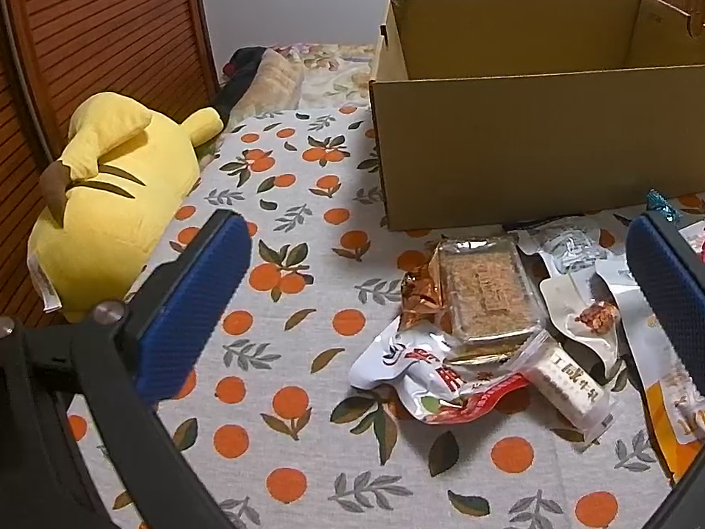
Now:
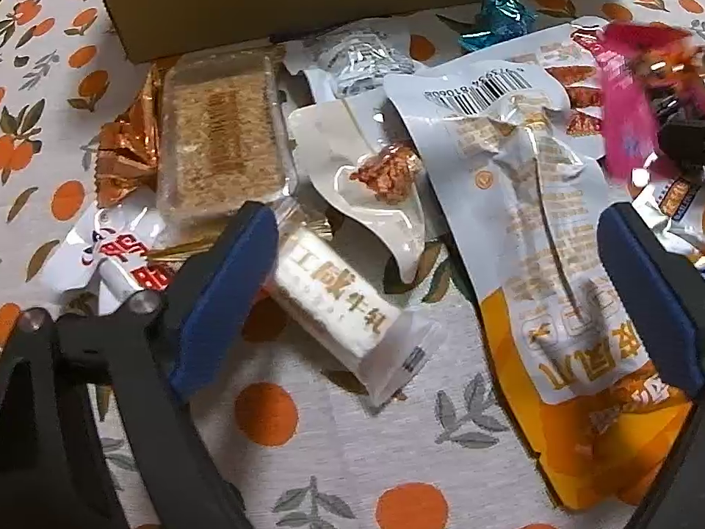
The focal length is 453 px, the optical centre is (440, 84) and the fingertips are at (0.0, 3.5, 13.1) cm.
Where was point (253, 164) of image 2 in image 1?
[513, 310]
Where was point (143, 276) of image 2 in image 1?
[442, 373]
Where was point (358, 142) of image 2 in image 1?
[578, 300]
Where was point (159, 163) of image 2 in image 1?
[448, 306]
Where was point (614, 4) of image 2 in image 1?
out of view
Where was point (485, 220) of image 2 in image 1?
[652, 344]
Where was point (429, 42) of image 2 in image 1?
[611, 235]
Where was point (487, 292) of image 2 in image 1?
[651, 384]
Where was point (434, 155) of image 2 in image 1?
[627, 308]
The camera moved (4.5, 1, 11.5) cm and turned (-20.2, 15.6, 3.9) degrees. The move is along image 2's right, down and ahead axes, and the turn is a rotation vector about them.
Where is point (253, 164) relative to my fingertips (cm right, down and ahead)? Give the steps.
In image 1: (513, 310)
Lens distortion: too large to triangulate
Depth by eye ≈ 14.7 cm
Right of the camera ≈ -6.5 cm
Down from the camera ≈ 2.8 cm
Offset = (right, down, depth) - fingertips = (-6.5, 2.8, 14.7) - (0.0, 3.5, 13.1) = (-6.5, -0.7, 1.6) cm
Between the fingers? no
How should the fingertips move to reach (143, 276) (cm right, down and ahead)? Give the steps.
In image 1: (442, 373)
Lens distortion: too large to triangulate
Depth by eye ≈ 11.2 cm
Right of the camera ≈ -9.5 cm
Down from the camera ≈ 6.1 cm
Offset = (right, down, depth) - fingertips = (-9.5, 6.1, 11.2) - (0.0, 3.5, 13.1) = (-9.5, 2.6, -1.9) cm
Between the fingers? no
